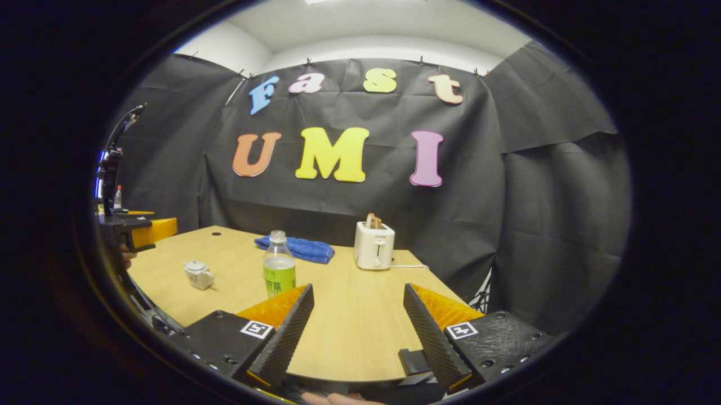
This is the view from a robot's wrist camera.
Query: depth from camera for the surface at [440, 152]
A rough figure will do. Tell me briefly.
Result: Roughly 77 centimeters.
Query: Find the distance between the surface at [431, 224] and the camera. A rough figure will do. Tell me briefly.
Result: About 80 centimeters from the camera.
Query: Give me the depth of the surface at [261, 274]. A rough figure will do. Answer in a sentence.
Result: It's 47 centimeters away.
